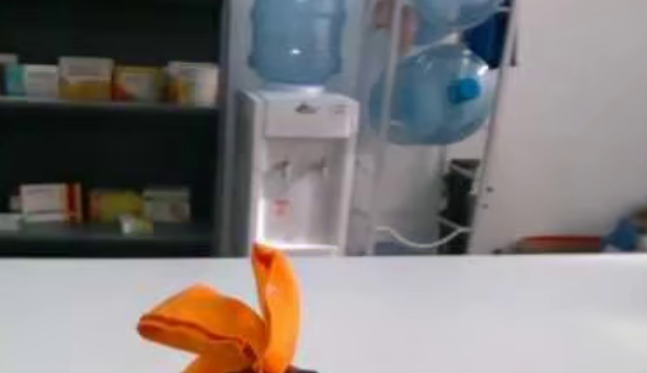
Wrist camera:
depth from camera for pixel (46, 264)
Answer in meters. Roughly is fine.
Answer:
0.60
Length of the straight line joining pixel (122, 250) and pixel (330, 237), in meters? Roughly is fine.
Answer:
0.70
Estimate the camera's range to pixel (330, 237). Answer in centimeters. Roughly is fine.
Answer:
173
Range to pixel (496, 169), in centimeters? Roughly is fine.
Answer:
225
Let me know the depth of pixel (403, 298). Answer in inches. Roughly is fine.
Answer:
24
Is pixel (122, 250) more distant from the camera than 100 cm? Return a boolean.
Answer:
True
